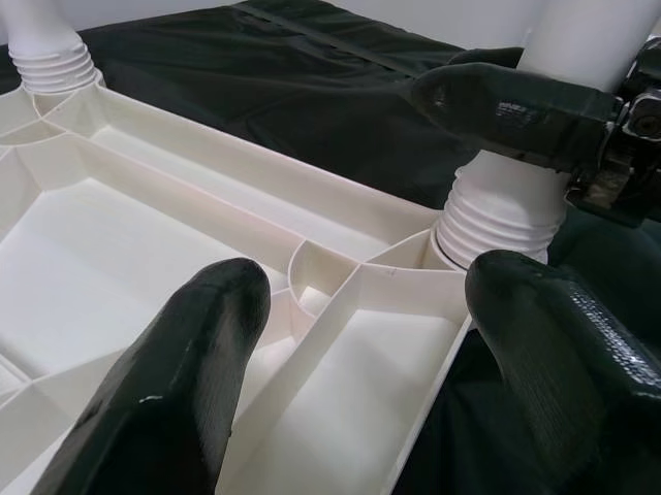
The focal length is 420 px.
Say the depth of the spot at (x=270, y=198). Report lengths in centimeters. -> Approx. 26.8 cm.
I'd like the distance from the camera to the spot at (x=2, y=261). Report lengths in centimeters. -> Approx. 22.2 cm.
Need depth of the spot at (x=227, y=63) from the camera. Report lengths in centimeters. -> Approx. 43.4 cm.
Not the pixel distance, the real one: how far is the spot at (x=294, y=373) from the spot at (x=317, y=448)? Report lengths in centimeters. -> Approx. 2.8 cm.
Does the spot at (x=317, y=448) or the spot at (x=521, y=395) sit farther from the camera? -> The spot at (x=317, y=448).
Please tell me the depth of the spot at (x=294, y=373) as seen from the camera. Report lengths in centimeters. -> Approx. 16.6 cm.
